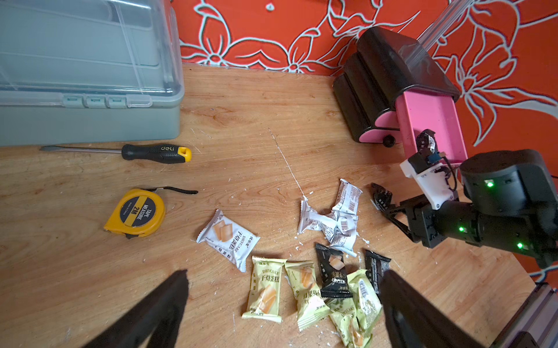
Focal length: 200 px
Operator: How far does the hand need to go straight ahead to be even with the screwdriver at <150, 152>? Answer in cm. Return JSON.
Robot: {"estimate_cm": 22.9}
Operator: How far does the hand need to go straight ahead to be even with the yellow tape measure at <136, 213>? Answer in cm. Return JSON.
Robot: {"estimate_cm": 15.1}
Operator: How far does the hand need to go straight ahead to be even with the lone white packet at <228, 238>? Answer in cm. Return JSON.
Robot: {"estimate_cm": 15.6}
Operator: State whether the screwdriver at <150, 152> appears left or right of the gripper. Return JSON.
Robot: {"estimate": "left"}
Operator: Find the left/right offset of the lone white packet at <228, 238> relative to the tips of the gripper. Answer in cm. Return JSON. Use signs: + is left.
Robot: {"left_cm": 8.0}
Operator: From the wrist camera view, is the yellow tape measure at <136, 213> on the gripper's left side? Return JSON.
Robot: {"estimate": true}
